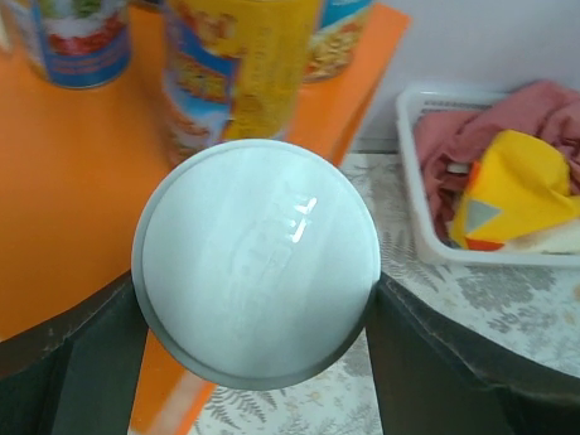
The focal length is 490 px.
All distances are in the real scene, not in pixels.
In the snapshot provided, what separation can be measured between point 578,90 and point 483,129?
183 millimetres

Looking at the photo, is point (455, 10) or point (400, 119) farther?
point (400, 119)

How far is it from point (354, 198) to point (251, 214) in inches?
1.12

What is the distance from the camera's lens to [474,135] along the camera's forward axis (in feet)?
2.259

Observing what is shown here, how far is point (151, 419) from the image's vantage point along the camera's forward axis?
0.216 metres

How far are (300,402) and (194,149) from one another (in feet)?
1.351

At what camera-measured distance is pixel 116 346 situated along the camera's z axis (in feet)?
0.362

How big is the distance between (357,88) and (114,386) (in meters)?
0.275

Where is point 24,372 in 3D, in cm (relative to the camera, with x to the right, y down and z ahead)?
(-3.9, 2.3, 7.0)

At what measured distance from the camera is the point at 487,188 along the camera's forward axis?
63.0 centimetres

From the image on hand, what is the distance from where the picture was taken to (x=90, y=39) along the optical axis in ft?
0.868

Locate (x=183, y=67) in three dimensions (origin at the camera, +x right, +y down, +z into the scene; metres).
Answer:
(-0.044, -0.061, 0.198)

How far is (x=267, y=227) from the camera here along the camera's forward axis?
12.8 centimetres

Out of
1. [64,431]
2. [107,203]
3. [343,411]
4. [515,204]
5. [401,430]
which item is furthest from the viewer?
[515,204]

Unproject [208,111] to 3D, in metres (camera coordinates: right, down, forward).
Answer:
(-0.036, -0.047, 0.216)

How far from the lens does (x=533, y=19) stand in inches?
24.03

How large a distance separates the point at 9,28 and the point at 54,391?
0.874ft

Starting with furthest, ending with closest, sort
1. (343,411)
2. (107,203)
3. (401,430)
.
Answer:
(343,411), (107,203), (401,430)

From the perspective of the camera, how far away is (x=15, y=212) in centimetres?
25.0

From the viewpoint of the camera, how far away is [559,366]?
2.126 ft

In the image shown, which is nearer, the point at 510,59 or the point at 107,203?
the point at 107,203

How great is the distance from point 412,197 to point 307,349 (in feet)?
1.670

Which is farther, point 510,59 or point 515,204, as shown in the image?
point 510,59
